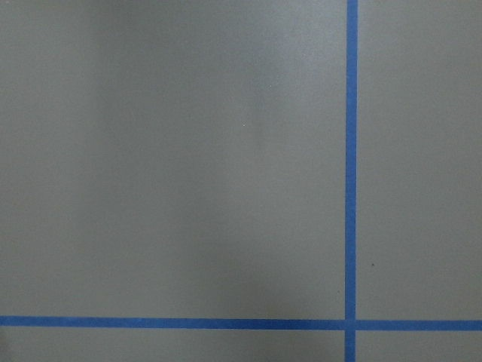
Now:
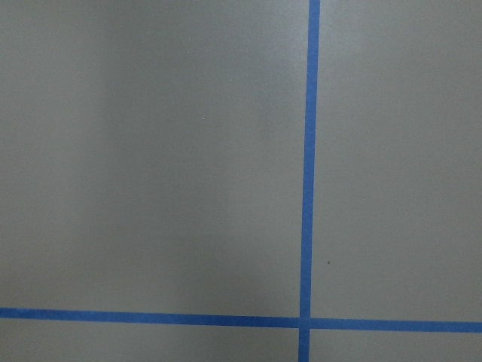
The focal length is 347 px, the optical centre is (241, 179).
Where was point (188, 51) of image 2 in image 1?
[227, 58]
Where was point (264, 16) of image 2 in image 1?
[302, 20]
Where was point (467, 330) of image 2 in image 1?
out of view
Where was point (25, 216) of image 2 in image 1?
[71, 226]
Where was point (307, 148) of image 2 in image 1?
[349, 151]
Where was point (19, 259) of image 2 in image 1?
[67, 267]
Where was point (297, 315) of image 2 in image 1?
[342, 317]
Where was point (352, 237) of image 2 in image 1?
[396, 239]
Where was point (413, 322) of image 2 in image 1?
[459, 322]
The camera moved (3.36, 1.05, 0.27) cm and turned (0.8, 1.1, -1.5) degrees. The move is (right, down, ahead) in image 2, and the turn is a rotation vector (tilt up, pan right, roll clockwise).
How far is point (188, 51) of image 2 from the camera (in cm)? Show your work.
Match in image 1: (227, 58)
Lens distortion: small
Corrected for the turn = (227, 58) rotated by (-0.8, -1.1, 1.5) degrees = (224, 63)
Parallax in x = 224 − 188 = 36 px
Pixels from centre = 224 − 241 = -17 px
Depth = (focal length × move right − pixels from centre × move ahead) / parallax = (347 × 3.36 − (-17) × 0.27) / 36 = (1165.92 − (-4.59)) / 36 = 1170.51 / 36 = 32.5 cm
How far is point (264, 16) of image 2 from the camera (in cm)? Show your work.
Match in image 1: (302, 20)
Lens distortion: small
Corrected for the turn = (302, 20) rotated by (-0.8, -1.1, 1.5) degrees = (299, 28)
Parallax in x = 299 − 264 = 35 px
Pixels from centre = 299 − 241 = 58 px
Depth = (focal length × move right − pixels from centre × move ahead) / parallax = (347 × 3.36 − 58 × 0.27) / 35 = (1165.92 − 15.66) / 35 = 1150.26 / 35 = 32.9 cm
